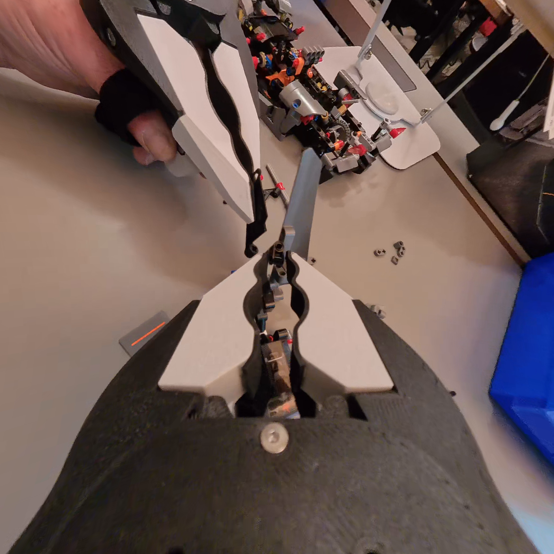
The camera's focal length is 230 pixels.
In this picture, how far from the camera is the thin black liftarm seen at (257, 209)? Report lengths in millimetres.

149 millimetres

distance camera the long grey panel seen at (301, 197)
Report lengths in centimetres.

15.0 centimetres

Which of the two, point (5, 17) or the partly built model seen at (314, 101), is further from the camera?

the partly built model seen at (314, 101)

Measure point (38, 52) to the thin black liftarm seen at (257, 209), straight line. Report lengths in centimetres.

14.0 centimetres

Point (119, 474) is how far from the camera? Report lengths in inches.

1.7 inches

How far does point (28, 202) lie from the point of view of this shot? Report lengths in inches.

6.3 inches

